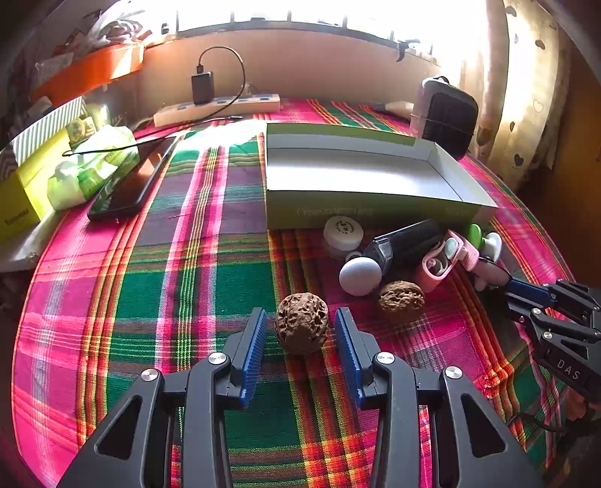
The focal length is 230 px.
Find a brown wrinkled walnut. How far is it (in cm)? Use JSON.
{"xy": [301, 319], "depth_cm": 10.0}
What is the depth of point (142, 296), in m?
0.13
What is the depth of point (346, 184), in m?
0.22
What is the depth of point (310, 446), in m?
0.08
